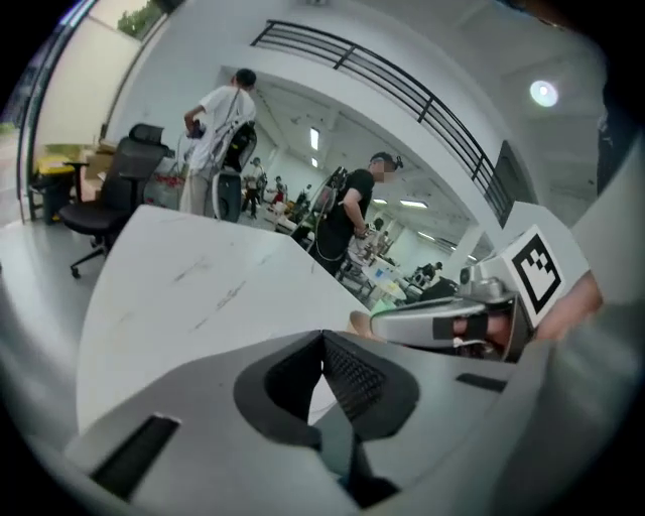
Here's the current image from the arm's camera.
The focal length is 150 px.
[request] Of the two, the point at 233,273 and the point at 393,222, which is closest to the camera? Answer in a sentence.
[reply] Looking at the point at 233,273 and the point at 393,222, the camera sits closer to the point at 233,273.
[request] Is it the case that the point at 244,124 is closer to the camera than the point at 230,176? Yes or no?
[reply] yes
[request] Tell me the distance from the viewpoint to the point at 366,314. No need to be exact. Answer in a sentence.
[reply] The point at 366,314 sits 40cm from the camera.
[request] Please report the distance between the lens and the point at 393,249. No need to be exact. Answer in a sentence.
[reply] Along the camera's viewing axis, the point at 393,249 is 496cm out.
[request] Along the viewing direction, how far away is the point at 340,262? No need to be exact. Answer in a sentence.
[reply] The distance between the camera and the point at 340,262 comes out to 125cm.
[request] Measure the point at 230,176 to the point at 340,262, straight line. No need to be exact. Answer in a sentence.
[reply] Taking depth into account, the point at 230,176 and the point at 340,262 are 114cm apart.
